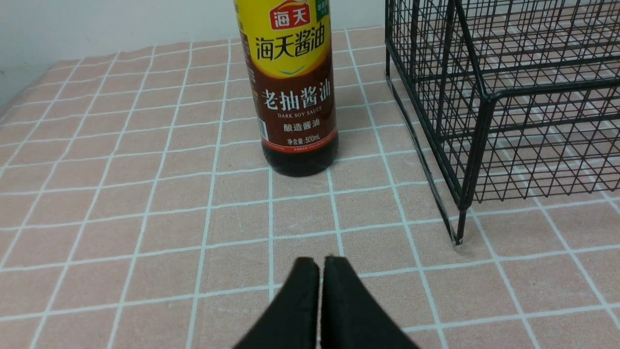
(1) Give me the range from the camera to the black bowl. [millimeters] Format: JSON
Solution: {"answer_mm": null}
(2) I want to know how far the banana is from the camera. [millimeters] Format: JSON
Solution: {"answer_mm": null}
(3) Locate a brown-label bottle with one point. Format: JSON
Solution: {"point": [295, 97]}
